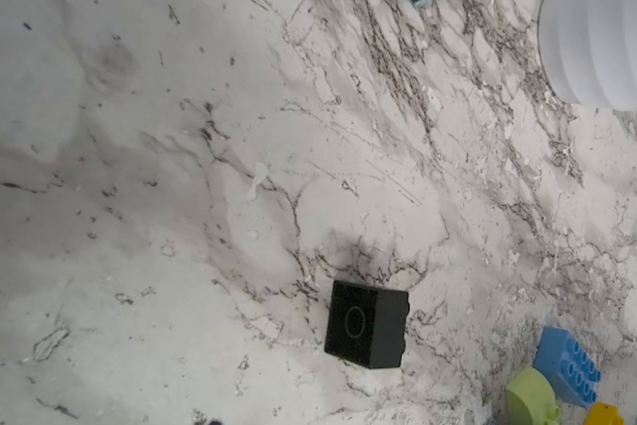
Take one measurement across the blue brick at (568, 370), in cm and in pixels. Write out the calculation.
Real span ≈ 6.7 cm
Edge pixels: (542, 336), (594, 403)
Span in pixels = √((594 - 542)² + (403 - 336)²) = 85 px
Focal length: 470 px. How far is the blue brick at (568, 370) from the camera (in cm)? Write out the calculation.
Distance = focal length · real span / span in pixels = 470 · 6.7 / 85 = 37.0 cm
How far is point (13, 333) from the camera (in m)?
0.144
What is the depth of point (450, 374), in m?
0.287
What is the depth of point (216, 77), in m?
0.191
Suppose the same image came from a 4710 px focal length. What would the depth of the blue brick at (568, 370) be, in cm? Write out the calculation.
Distance = focal length · real span / span in pixels = 4710 · 6.7 / 85 = 371.3 cm
